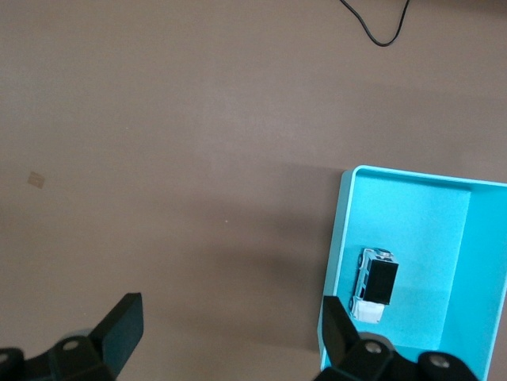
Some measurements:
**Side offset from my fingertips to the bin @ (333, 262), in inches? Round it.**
5 inches to the right

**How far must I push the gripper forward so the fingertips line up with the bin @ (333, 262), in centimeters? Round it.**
32 centimeters

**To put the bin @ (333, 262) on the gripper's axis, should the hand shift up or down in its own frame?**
down

